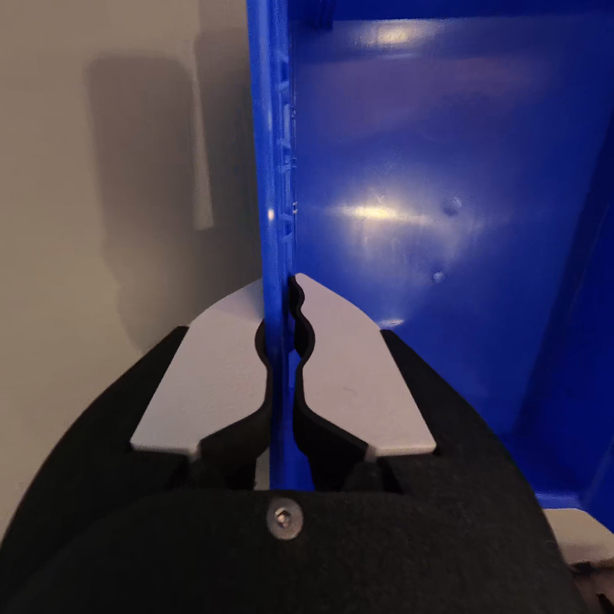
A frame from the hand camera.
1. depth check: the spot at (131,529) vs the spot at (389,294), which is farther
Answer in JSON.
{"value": "spot at (389,294)"}
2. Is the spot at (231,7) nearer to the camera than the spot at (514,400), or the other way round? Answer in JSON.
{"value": "spot at (231,7)"}
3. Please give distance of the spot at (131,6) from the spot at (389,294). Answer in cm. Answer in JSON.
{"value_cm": 20.1}
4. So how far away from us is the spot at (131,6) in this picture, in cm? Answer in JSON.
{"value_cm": 13.8}
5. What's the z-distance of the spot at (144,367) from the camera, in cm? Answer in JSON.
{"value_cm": 7.9}
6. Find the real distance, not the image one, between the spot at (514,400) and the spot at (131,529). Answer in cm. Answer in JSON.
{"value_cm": 27.2}
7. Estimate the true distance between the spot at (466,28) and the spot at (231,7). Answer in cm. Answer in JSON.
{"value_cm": 11.1}
